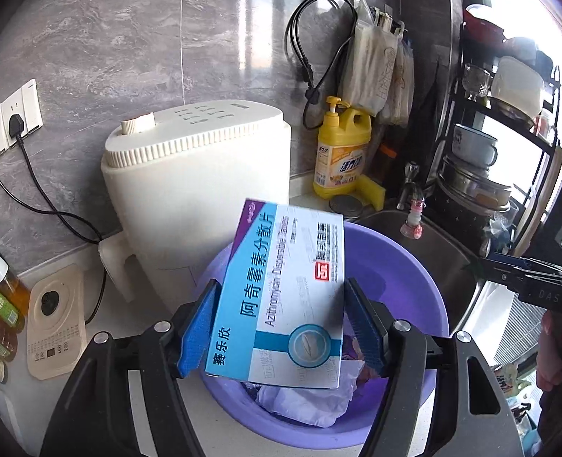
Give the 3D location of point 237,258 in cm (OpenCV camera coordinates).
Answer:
(-2.3, 1.6, 11.4)

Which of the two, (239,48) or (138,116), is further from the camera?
(239,48)

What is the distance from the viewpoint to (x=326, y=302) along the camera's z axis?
10.8 centimetres

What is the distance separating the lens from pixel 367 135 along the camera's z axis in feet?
1.540

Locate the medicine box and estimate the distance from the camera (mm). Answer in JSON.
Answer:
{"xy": [285, 294], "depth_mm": 108}

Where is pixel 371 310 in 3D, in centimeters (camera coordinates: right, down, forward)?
(3.8, 3.4, 8.5)

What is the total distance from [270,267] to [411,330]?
0.073 meters

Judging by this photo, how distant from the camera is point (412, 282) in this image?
0.173m

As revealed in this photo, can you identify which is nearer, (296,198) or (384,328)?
(384,328)

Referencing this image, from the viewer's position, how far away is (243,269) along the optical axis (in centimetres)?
11.2

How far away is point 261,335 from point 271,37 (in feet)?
1.461

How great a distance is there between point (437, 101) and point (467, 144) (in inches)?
5.37

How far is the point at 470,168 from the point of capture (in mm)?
377

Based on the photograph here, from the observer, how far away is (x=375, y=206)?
20.06 inches

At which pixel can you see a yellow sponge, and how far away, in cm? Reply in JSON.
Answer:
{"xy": [372, 189], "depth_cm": 50.5}

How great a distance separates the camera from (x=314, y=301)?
107 mm

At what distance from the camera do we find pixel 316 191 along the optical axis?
0.535m

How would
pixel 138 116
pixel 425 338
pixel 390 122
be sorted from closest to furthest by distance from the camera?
pixel 425 338 → pixel 138 116 → pixel 390 122

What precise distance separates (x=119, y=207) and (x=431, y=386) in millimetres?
269
